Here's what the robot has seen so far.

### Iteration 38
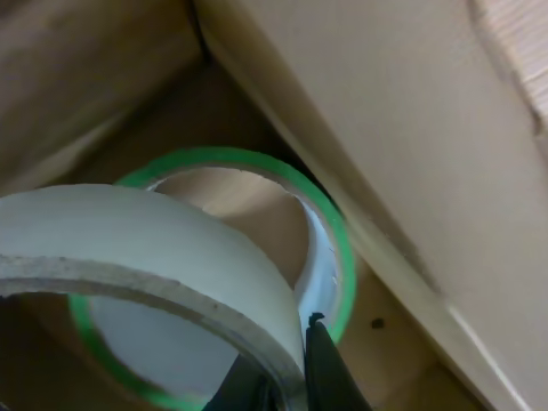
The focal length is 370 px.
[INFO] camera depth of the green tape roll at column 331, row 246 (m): 0.12

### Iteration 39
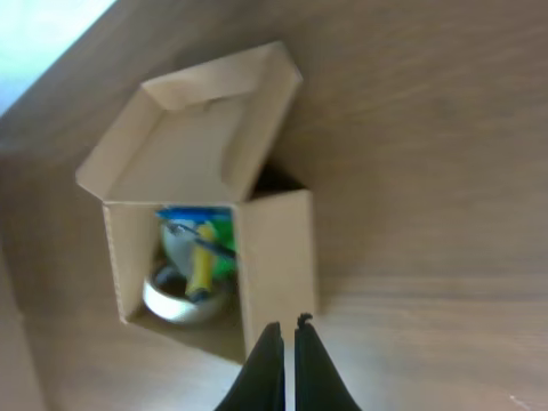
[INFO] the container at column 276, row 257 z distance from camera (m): 0.31

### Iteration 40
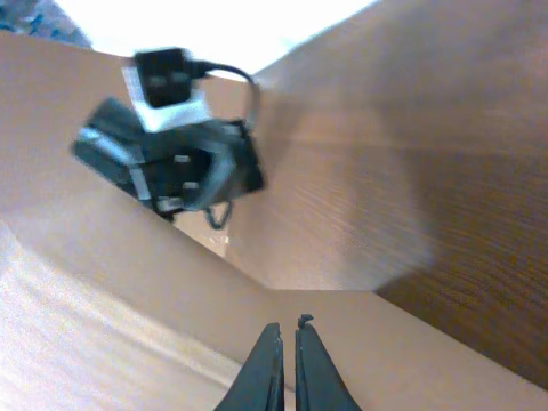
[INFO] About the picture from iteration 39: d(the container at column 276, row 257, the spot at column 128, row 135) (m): 0.23
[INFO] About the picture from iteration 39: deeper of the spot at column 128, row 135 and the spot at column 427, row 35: spot at column 128, row 135
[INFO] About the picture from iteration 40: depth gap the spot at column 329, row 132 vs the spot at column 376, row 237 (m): 0.11
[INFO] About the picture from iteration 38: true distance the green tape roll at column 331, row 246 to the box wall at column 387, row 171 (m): 0.05
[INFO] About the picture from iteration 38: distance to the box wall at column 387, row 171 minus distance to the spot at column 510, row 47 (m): -0.08
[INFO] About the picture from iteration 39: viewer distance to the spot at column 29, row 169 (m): 0.73
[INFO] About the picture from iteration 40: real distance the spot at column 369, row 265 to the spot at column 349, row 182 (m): 0.09
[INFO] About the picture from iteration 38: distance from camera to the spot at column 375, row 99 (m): 0.08
